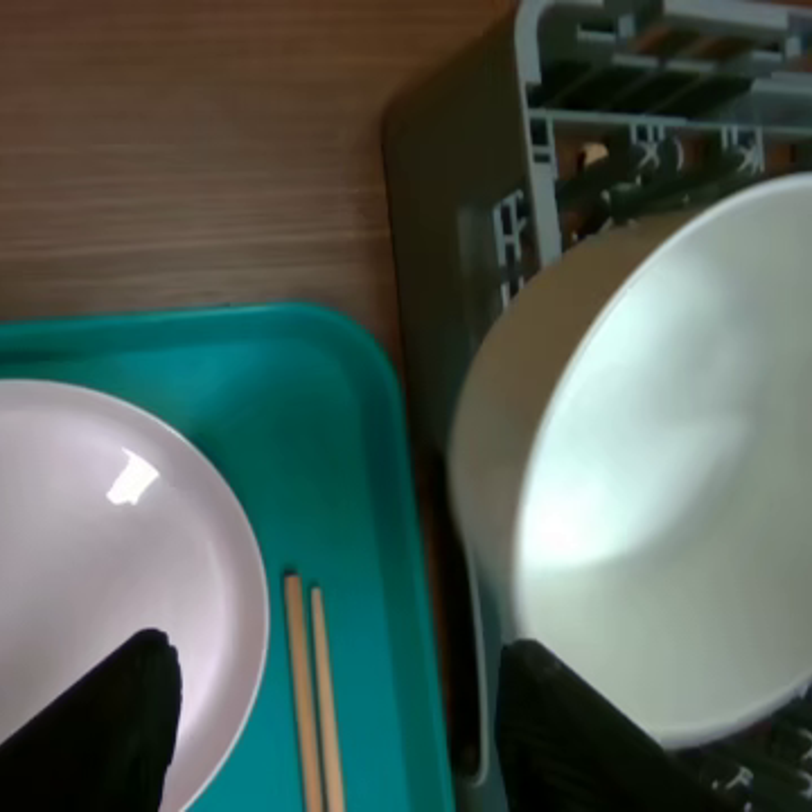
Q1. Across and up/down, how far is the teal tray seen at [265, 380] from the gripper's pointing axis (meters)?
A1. left 0.032, down 0.058

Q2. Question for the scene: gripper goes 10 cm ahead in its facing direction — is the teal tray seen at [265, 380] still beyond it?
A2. yes

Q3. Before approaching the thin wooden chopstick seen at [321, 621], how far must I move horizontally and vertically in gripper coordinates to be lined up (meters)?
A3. left 0.008, down 0.152

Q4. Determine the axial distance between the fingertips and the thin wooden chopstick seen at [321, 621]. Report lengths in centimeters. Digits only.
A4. 17.5

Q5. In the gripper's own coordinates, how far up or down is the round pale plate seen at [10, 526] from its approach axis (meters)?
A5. down 0.091

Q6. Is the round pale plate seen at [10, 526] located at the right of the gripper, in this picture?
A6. no

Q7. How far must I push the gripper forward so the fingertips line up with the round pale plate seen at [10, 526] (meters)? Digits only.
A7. 0.158

